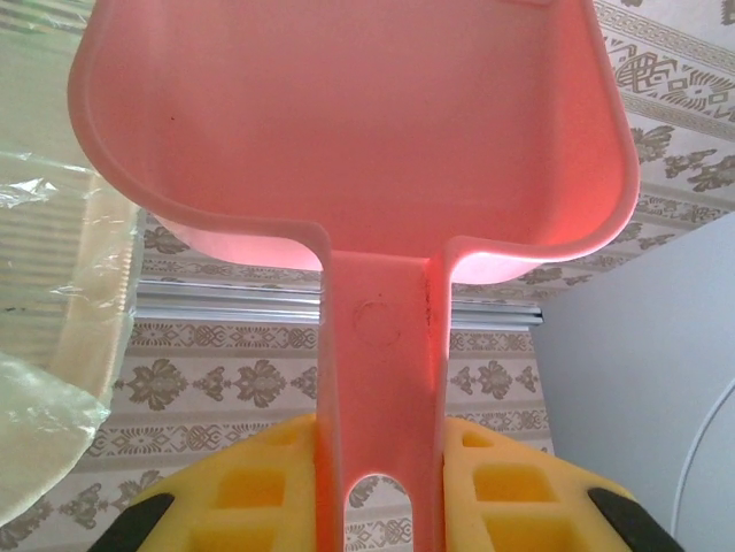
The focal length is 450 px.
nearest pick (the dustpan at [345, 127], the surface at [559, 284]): The dustpan at [345, 127]
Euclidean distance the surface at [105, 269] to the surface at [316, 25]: 5 inches
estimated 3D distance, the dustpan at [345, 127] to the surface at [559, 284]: 27 inches
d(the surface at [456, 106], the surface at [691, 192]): 19 inches
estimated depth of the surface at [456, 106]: 6 inches
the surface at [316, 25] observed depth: 6 inches
